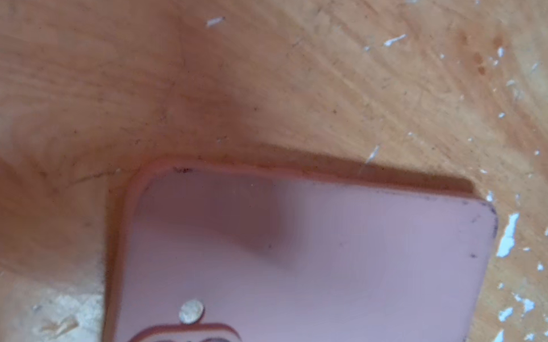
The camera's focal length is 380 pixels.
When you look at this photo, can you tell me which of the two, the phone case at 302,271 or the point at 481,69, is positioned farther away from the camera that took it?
the point at 481,69
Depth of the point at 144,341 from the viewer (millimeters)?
108 mm
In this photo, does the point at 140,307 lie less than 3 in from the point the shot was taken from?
no
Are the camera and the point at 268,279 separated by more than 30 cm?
no
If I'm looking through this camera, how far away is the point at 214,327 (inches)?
4.8 in
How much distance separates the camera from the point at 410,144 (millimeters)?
161 mm
